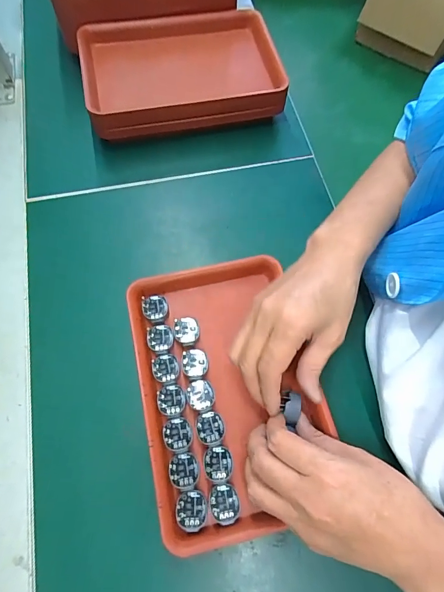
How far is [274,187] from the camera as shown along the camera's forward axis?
1.473 feet

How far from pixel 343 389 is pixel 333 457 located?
0.324 feet

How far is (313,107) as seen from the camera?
5.019ft

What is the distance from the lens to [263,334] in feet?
0.954

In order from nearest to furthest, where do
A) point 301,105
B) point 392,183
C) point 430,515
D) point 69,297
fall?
point 430,515 → point 392,183 → point 69,297 → point 301,105

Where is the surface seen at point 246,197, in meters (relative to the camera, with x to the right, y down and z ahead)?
(0.029, -0.117, 0.442)

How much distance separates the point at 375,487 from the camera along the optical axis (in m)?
0.246

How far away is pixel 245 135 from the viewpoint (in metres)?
0.481

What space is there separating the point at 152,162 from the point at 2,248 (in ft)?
0.649

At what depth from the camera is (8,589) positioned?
28.0 centimetres

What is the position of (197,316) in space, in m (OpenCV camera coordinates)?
(-0.024, 0.021, 0.370)

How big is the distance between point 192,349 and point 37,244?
0.669ft

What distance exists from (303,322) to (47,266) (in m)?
0.274

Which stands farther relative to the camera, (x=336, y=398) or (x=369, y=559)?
(x=336, y=398)

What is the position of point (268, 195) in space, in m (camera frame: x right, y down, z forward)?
(0.055, -0.120, 0.444)

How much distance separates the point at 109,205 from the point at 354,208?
26.8 cm

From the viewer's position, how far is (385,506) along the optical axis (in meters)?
0.242

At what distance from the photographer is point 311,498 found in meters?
0.249

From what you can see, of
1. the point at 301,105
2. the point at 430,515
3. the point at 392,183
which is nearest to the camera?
the point at 430,515

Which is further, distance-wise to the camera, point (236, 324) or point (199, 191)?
point (199, 191)

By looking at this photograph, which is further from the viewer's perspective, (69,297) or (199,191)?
(199,191)

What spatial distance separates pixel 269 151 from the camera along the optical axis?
47.3 centimetres

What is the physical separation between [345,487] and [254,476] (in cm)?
7.0
